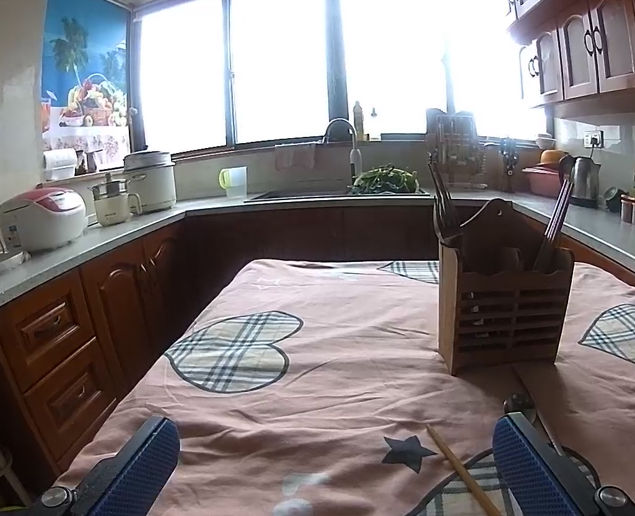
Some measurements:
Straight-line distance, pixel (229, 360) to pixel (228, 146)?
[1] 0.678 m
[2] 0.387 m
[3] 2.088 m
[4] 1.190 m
3
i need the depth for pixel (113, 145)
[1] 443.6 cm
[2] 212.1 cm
2
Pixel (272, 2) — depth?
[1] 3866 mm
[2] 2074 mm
2
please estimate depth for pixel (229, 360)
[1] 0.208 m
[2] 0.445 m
2
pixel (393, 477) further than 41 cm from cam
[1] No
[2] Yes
1
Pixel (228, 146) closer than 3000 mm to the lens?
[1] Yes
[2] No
1
